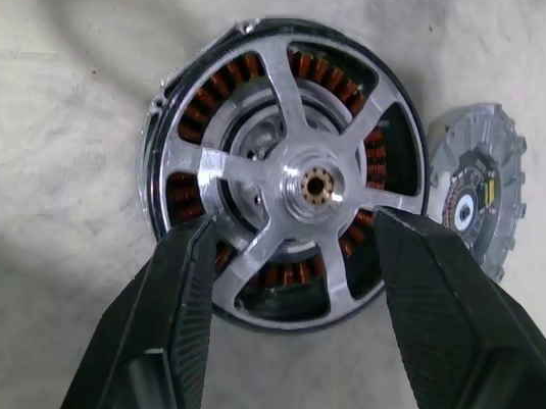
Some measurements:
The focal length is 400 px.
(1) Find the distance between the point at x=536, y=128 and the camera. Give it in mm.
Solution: 202
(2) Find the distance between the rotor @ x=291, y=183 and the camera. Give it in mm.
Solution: 112
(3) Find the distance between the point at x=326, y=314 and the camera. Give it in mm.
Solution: 128
